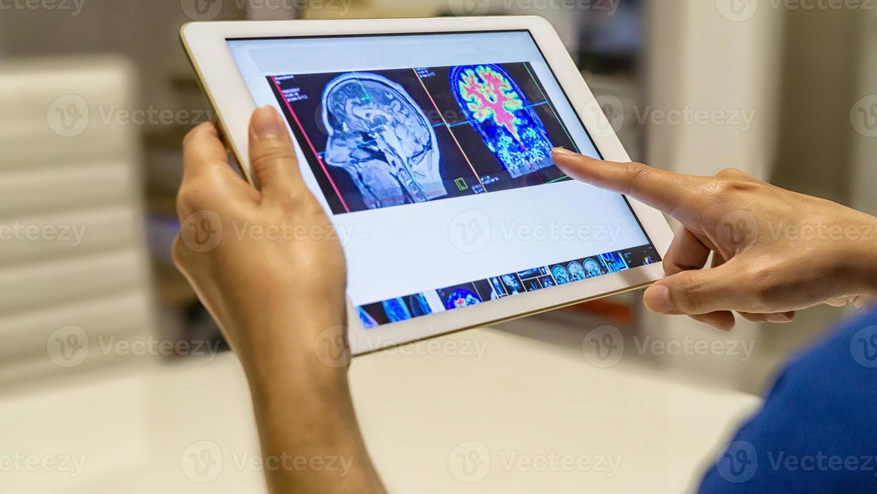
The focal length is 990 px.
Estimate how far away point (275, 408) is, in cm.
39.7
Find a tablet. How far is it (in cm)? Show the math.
Position in the image: (438, 164)
Edge pixels: (189, 23), (645, 284)
Size in pixels = sqrt((645 - 189)**2 + (284 - 23)**2) = 525 px
Actual size ~ 26.5 cm
Distance = focal length * actual size / size in pixels = 990 * 26.5 / 525 = 50.0 cm
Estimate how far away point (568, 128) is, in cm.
56.0
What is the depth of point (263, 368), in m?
0.404
